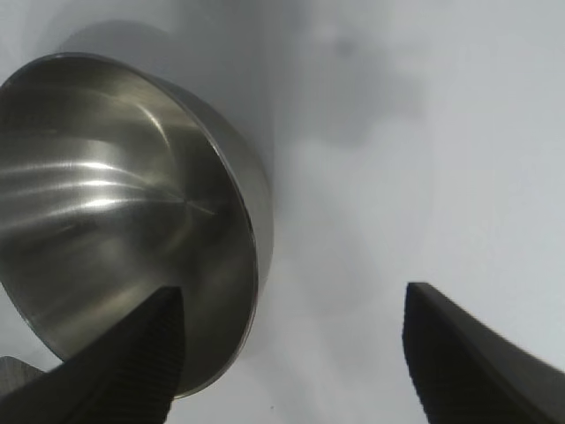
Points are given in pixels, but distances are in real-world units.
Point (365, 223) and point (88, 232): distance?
approximately 202 millimetres

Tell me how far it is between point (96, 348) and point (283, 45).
approximately 234 millimetres

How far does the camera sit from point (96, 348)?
approximately 88 millimetres

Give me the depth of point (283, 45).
approximately 282 millimetres

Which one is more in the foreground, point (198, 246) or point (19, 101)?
point (19, 101)

